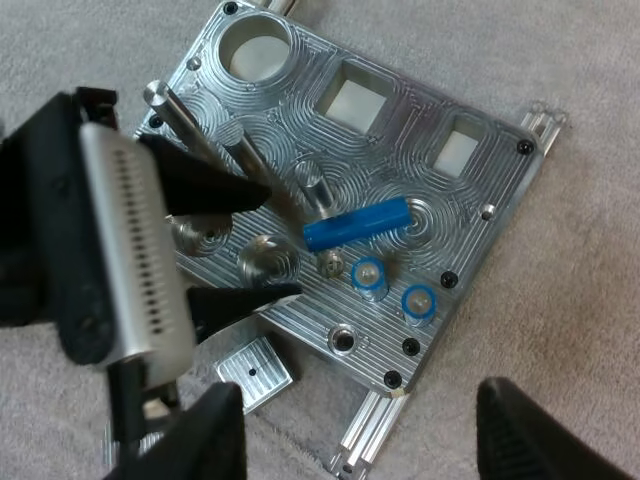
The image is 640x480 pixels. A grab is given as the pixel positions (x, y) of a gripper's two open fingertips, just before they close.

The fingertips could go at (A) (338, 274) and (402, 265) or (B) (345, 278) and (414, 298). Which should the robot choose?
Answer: A

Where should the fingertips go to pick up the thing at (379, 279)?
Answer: [[341, 289], [402, 282]]

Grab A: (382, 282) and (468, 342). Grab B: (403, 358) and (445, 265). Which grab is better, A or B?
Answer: B

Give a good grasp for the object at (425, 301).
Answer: [[397, 343], [442, 277]]

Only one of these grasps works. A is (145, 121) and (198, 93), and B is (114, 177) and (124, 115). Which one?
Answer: A

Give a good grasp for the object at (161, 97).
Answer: [[152, 133], [201, 99]]

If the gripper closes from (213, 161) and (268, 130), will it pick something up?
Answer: Yes

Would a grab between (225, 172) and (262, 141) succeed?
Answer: No

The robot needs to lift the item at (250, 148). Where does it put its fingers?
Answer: [[213, 148], [276, 161]]

